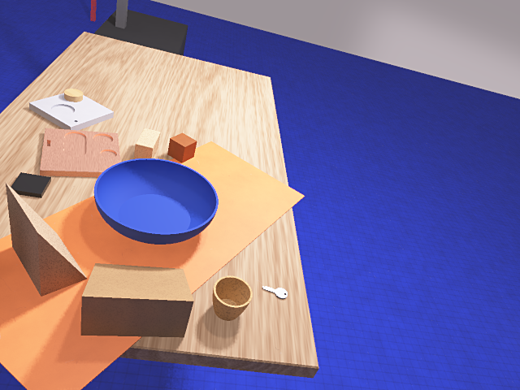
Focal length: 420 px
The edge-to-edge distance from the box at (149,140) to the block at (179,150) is 2.3 centimeters.
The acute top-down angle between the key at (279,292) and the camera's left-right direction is 2 degrees.
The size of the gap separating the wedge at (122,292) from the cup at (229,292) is 3.4 centimeters.
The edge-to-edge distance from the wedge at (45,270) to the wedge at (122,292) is 0.6 centimeters.
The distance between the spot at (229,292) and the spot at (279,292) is 8.6 centimeters.
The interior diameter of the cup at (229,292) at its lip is 5.0 centimeters.
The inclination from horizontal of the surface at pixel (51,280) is 90 degrees.
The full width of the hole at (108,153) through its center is 3.1 centimeters.
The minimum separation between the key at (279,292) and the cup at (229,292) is 5.3 centimeters.
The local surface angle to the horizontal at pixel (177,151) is 90 degrees.
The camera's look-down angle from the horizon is 35 degrees.
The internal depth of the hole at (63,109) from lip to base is 0.5 centimeters.
